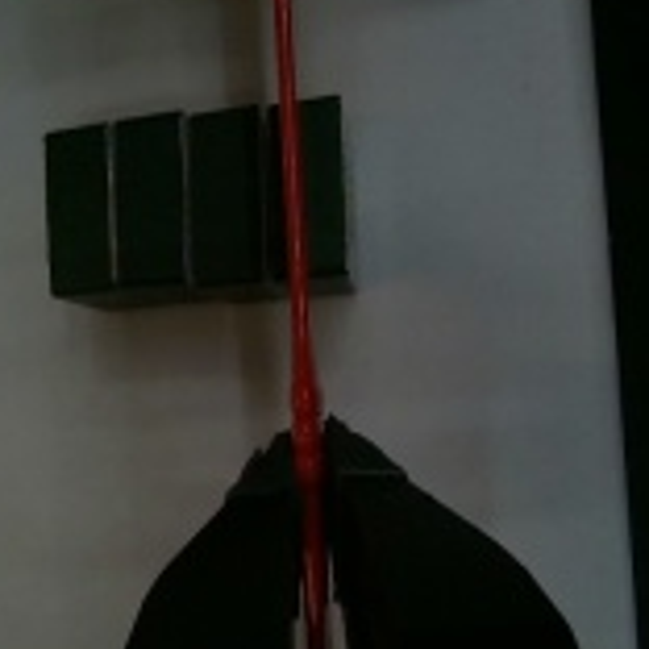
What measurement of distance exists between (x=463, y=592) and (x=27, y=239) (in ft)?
0.629

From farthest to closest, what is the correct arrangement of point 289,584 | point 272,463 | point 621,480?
point 621,480
point 272,463
point 289,584

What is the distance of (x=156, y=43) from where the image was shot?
0.217 meters

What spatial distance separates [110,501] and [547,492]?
14.0cm

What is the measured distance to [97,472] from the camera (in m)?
0.214

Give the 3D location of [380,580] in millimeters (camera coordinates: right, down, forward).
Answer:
(7, 25, 84)

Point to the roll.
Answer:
(180, 210)

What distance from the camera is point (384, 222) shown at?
0.204 meters

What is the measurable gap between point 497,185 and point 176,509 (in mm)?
126

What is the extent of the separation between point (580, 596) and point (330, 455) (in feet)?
0.364

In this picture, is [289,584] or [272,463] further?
[272,463]

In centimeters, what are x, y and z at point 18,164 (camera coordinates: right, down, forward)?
(-10.6, -4.2, 22.3)

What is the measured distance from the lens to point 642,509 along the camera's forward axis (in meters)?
0.192

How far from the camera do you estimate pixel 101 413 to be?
0.703ft

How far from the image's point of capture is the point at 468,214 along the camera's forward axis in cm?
20.1

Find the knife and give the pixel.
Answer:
(293,168)

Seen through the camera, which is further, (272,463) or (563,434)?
(563,434)

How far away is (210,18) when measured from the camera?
21.6 cm

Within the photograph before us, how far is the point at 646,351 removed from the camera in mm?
194
